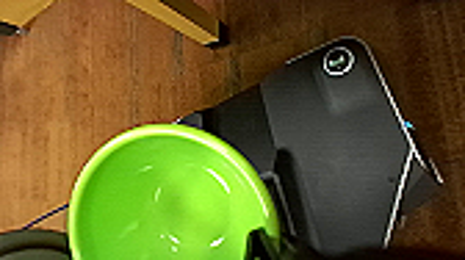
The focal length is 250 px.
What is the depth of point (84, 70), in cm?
153.7
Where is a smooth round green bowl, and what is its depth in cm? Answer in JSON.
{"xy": [170, 203], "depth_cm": 17.0}
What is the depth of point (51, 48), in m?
1.810
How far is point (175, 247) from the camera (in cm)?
16.3
